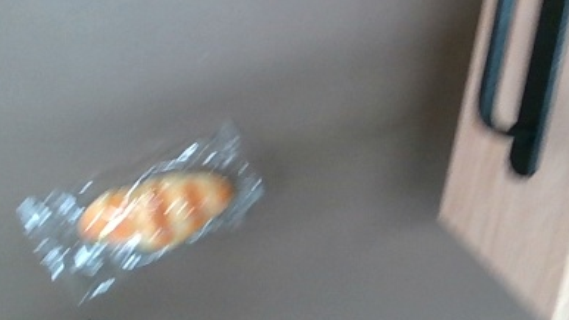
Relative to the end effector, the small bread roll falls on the left.
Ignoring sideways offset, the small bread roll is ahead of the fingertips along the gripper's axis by 33 centimeters.
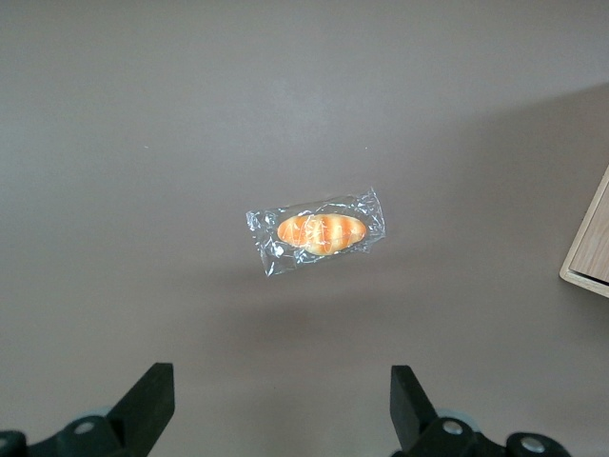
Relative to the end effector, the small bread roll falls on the right.
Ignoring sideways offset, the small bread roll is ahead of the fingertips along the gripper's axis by 38 centimeters.
